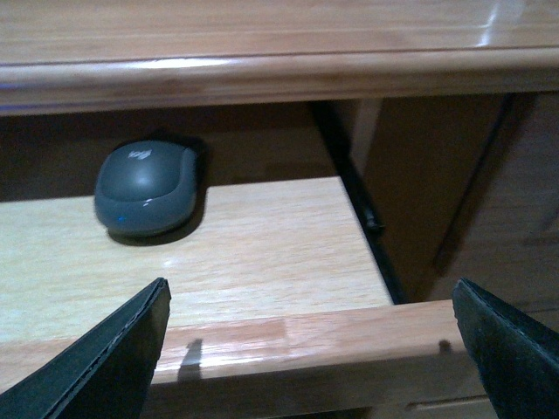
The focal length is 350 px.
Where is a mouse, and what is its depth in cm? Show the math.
Location: (148, 199)
Edges: (95, 190), (199, 186)
Span in pixels = √((199 − 95)² + (190 − 186)²) = 104 px
Real span ≈ 5.4 cm
Depth = focal length × real span ÷ span in pixels = 350 × 5.4 ÷ 104 = 18.2 cm
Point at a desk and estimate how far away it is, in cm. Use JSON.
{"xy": [262, 36], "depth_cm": 20.9}
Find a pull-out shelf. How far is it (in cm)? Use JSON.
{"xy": [262, 245], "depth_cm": 19.0}
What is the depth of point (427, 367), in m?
0.134
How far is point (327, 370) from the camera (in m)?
0.126
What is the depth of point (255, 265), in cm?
17.9
